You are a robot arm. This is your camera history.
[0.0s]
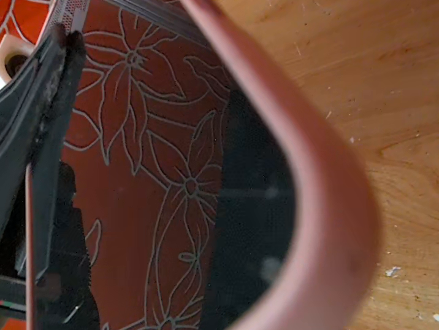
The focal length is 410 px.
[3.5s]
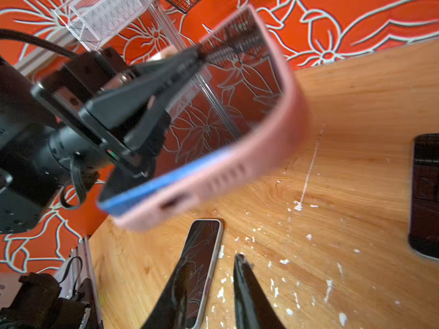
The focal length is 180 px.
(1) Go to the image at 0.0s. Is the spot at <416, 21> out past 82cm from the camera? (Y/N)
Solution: N
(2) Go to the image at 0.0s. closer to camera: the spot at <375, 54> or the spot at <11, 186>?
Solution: spot at <11, 186>
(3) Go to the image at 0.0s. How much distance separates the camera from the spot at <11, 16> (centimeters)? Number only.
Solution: 66.8
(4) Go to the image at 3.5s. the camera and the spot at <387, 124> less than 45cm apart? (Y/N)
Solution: Y
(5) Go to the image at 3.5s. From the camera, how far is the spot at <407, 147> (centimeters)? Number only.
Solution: 25.5
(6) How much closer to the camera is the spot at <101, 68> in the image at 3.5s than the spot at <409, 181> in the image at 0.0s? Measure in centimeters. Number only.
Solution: 16.4
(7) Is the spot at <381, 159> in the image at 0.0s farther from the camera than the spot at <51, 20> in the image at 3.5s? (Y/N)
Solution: N
